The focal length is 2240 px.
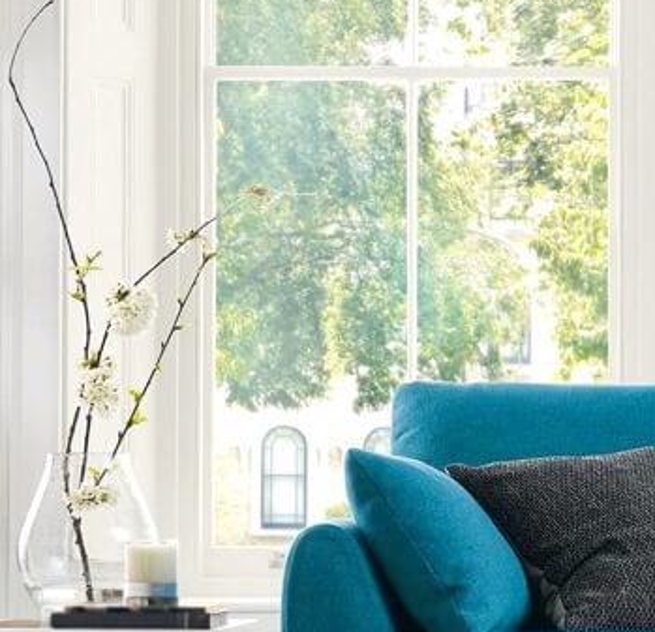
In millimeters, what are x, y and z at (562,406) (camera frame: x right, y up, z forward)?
(417, -160, 3971)

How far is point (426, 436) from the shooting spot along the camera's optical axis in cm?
396

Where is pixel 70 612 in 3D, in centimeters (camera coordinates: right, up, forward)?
(-40, -47, 351)

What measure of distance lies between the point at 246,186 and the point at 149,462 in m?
0.76

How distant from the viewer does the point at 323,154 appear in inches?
228

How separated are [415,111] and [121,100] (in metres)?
0.76

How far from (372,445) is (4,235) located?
3.57 feet

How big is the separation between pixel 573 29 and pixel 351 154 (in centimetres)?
66

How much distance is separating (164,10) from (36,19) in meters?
0.54

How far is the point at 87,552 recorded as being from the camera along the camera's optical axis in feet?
12.1

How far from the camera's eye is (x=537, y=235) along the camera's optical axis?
18.9ft

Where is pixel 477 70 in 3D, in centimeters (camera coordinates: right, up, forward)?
(38, 63, 576)

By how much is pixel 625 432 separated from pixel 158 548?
2.93 feet

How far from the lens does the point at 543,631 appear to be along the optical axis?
353 cm

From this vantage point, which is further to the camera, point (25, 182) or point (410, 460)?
point (25, 182)

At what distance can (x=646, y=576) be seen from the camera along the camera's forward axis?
3.50m

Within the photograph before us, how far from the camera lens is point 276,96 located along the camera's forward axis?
5.82m

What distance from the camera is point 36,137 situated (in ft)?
17.4

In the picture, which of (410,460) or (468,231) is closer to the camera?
(410,460)

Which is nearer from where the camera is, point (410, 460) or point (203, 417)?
point (410, 460)

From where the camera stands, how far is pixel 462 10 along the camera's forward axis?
5799mm
